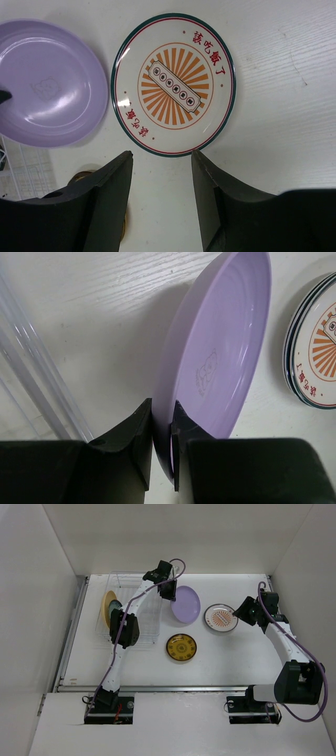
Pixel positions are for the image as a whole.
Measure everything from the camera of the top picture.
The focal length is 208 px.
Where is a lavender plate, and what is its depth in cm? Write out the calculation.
Location: (50, 84)
Edges: (54, 24), (54, 146)
Apparent size = 146 − 24 = 122 px
Real size ≈ 19.4 cm
Distance = focal length × real size ÷ apparent size = 208 × 19.4 ÷ 122 = 33.1 cm
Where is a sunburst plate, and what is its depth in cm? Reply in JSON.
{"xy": [173, 84], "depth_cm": 27.0}
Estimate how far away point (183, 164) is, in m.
0.30
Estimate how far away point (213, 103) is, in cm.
24.7
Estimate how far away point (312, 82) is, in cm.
21.2
